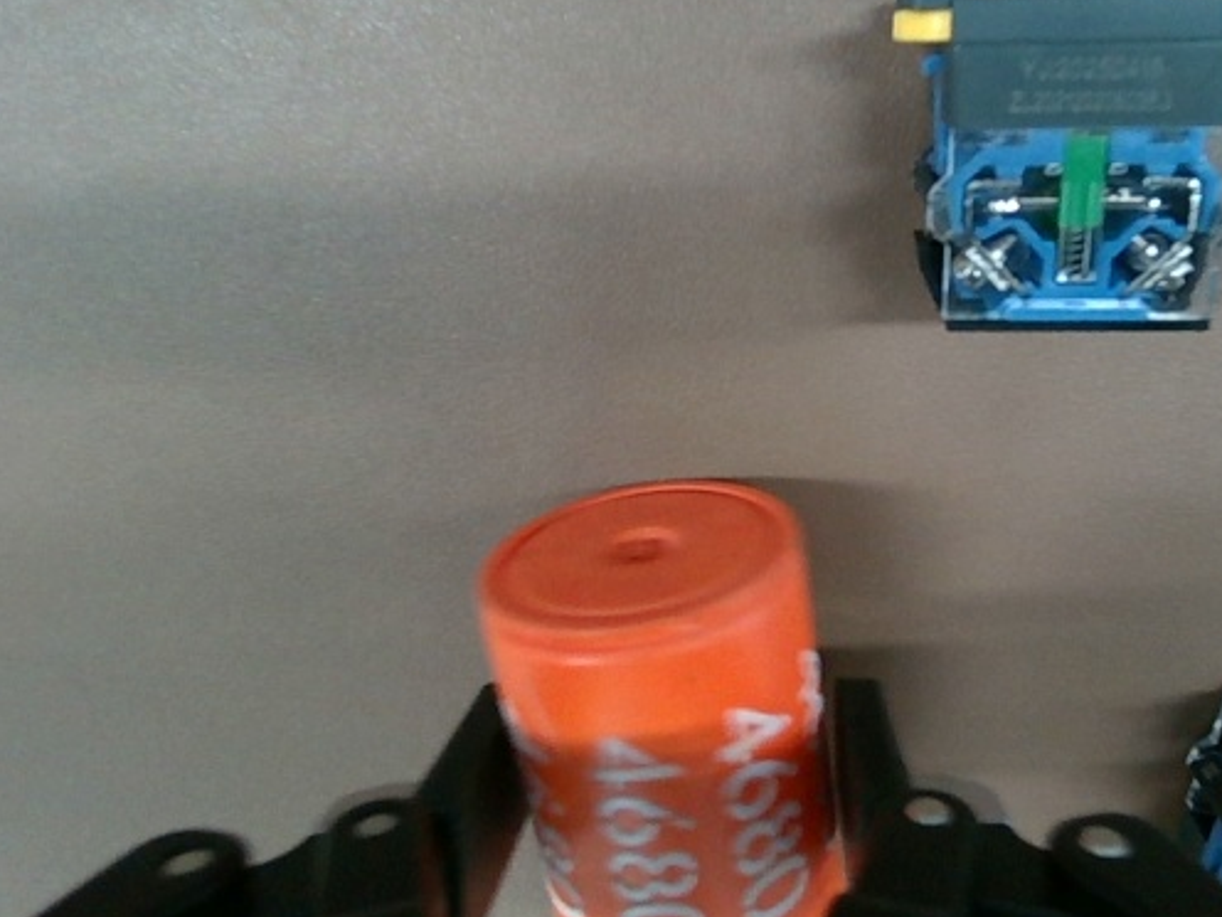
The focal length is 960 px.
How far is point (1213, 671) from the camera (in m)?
0.159
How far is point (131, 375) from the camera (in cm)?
15.9
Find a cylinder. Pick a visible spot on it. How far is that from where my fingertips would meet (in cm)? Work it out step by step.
Where the fingertips would meet: pixel (684, 732), depth ≈ 16.4 cm
Cylinder: pixel (646, 612), depth ≈ 12.0 cm
Ahead = object depth - fingertip depth = 12.0 - 16.4 = -4.4 cm
Right of the fingertips ≈ -0.2 cm
Down from the fingertips ≈ -3.2 cm
Total distance = sqrt(ahead^2 + right^2 + down^2) = sqrt((-4.4)^2 + (-0.2)^2 + (-3.2)^2) = 5.4 cm
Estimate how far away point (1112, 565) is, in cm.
15.5
